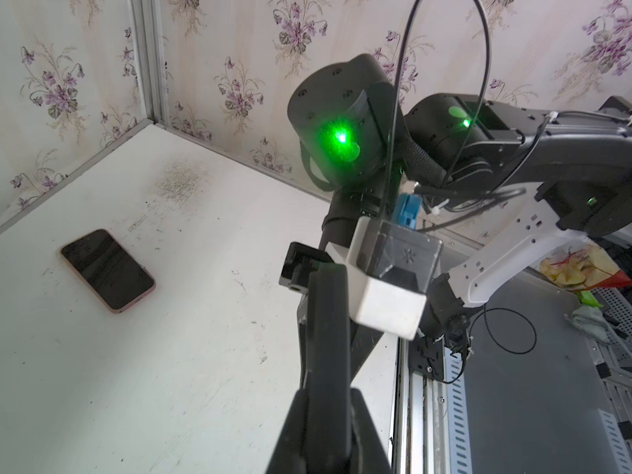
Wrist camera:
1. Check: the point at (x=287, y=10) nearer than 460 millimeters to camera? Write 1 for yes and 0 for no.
0
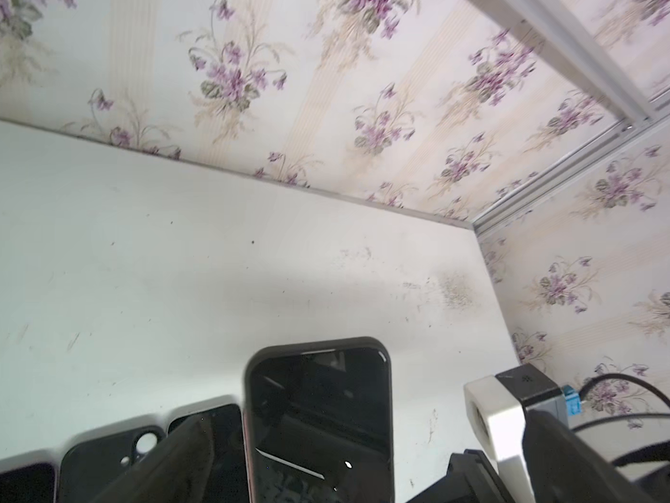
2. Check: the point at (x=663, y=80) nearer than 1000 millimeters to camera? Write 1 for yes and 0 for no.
1
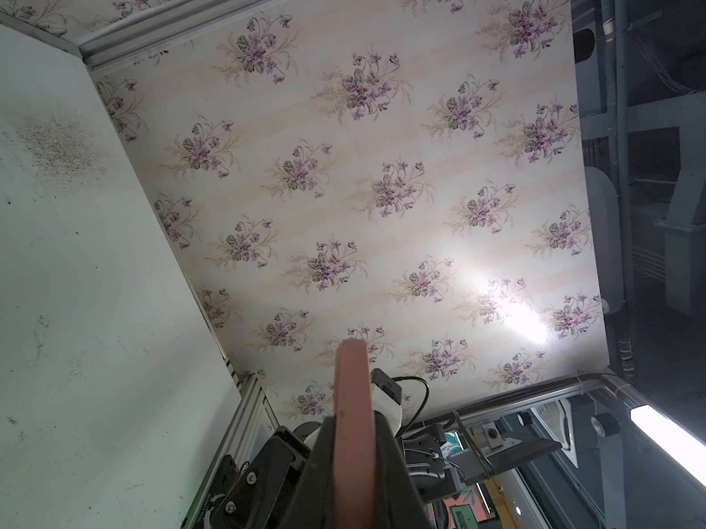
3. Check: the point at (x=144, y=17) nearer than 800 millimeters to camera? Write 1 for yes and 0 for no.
1
